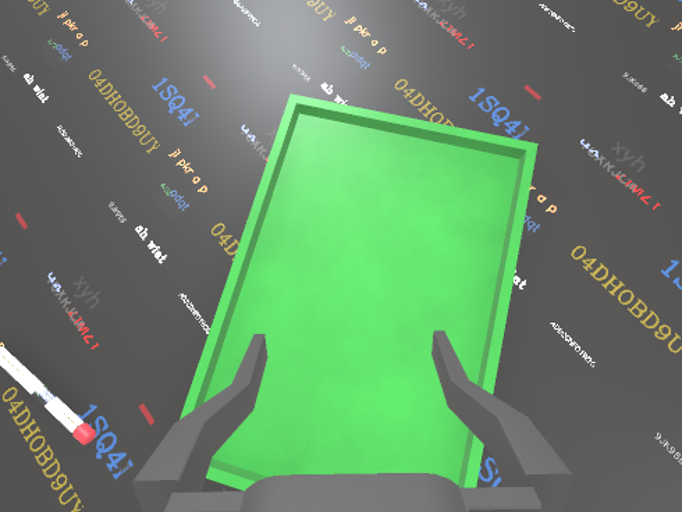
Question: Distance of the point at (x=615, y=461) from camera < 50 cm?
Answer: yes

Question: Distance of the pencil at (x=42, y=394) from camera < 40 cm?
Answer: yes

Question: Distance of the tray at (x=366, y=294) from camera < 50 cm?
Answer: yes

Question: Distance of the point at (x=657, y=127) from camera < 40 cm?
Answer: yes

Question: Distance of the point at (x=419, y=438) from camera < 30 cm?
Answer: yes

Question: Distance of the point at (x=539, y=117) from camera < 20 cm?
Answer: no

